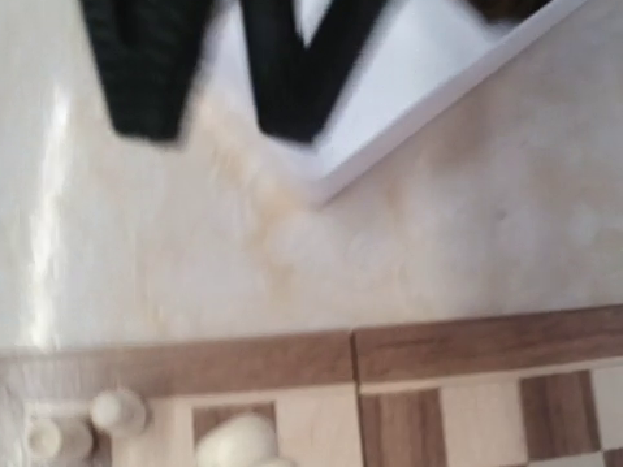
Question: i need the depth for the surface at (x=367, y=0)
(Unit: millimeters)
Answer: Approximately 124 millimeters.

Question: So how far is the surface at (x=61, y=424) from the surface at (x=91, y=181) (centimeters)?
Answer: Approximately 11.3 centimeters.

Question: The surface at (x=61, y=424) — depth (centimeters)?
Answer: Approximately 20.9 centimeters.

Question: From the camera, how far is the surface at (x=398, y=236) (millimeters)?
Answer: Approximately 277 millimeters.

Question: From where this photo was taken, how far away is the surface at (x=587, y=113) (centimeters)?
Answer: Approximately 29.8 centimeters.

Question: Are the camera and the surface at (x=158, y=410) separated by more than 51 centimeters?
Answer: No.

